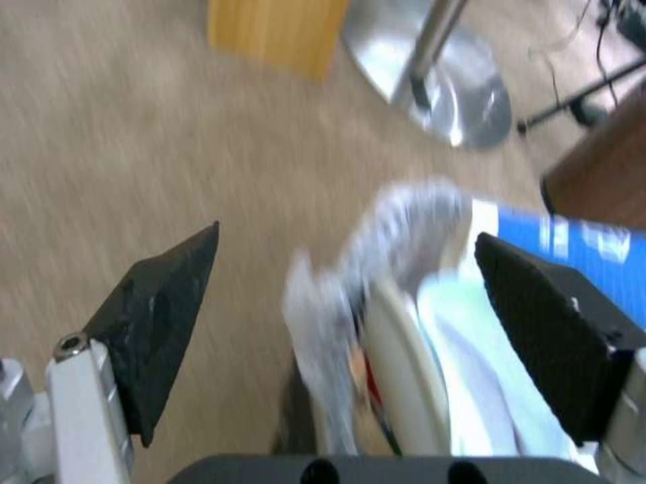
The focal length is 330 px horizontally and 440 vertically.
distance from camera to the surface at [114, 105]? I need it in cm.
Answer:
About 53.9 cm.
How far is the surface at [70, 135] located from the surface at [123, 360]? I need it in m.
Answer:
roughly 0.547 m
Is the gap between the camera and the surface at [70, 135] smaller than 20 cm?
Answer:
no
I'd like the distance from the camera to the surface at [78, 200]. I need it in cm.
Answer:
The camera is 45.2 cm from the surface at [78, 200].
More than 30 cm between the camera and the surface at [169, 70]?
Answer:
yes
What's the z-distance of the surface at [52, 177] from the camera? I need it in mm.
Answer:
It's about 452 mm away.
